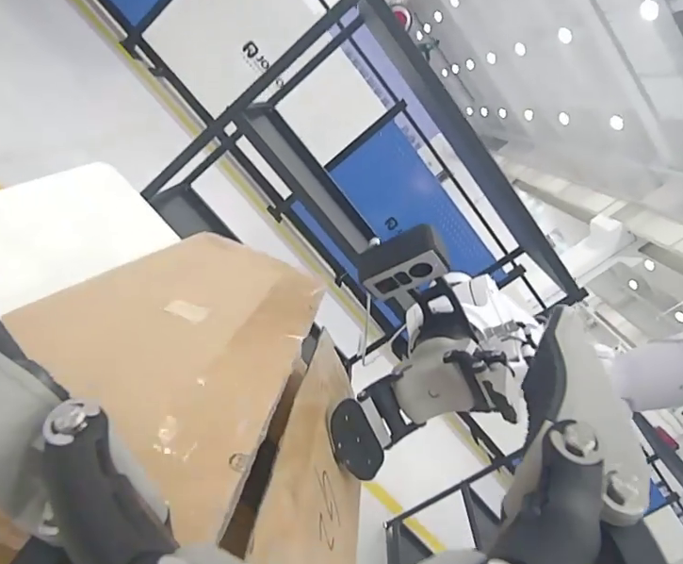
Q1. Tell me the distance from the viewpoint to the spot at pixel x=89, y=467. Answer in mm. Roughly is fine.
A1. 69 millimetres

Q2. Tell me the distance from the viewpoint to the spot at pixel x=91, y=466. Answer in mm. Roughly is fine.
A2. 69 millimetres

Q3. Tell me the distance from the viewpoint to the spot at pixel x=461, y=352. Answer in mm. Roughly is fine.
A3. 339 millimetres

Q4. Tell me the distance from the viewpoint to the spot at pixel x=532, y=152. Answer in mm. Roughly is fine.
A4. 6062 millimetres

Q5. Tell me the distance from the viewpoint to the spot at pixel x=414, y=285. Answer in mm. Roughly is fine.
A5. 352 millimetres

Q6. Tell me the distance from the viewpoint to the spot at pixel x=214, y=83. Answer in mm. Roughly is fine.
A6. 2875 millimetres

Q7. please estimate depth for the spot at pixel x=549, y=135
Answer in mm. Roughly is fine.
A7. 5977 millimetres

Q8. Not the pixel distance, the real one: how far is the spot at pixel x=414, y=285 from the spot at pixel x=89, y=467? Answer in mm. Roughly is fine.
A8. 300 millimetres

